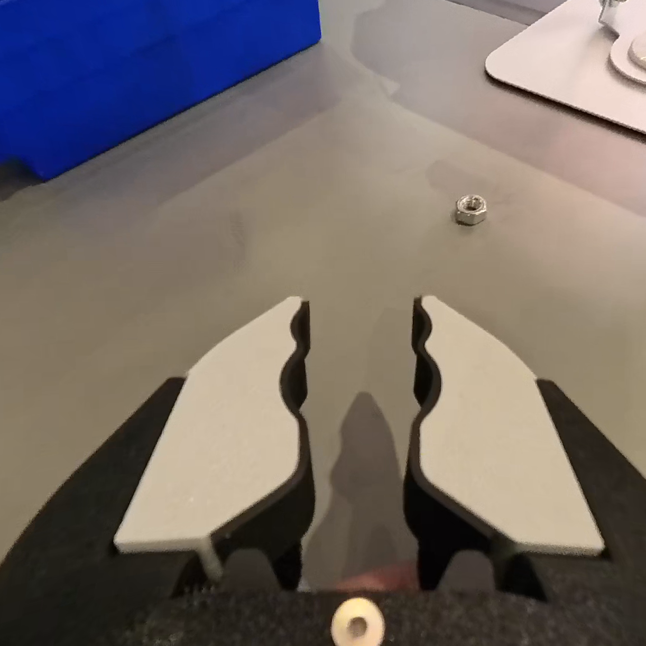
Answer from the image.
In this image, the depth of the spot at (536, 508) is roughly 63 millimetres.
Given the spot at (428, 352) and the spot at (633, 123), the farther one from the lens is the spot at (633, 123).
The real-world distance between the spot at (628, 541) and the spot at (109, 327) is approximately 255 millimetres.
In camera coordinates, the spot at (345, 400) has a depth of 197 millimetres.
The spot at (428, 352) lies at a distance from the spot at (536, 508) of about 43 millimetres.
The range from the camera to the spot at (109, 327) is 252 millimetres.
